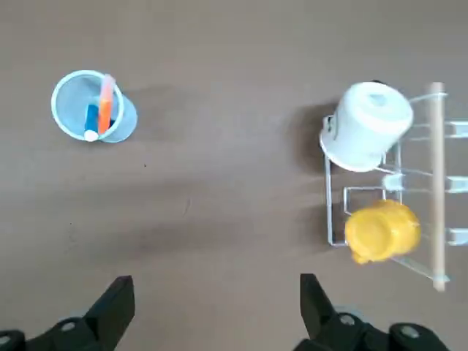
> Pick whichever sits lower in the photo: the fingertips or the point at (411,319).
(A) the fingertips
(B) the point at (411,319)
(B) the point at (411,319)
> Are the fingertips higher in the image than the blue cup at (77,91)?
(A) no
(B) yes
(A) no
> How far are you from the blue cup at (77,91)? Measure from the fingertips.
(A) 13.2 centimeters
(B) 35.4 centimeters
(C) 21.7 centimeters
(B) 35.4 centimeters
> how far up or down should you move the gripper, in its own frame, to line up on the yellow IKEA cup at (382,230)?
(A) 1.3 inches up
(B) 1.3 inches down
(B) 1.3 inches down
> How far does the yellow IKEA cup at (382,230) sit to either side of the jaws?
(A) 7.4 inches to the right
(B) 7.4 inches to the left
(A) 7.4 inches to the right
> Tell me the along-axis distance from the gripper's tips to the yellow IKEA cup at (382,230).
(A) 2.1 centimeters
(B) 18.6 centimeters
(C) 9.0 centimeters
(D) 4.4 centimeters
(B) 18.6 centimeters
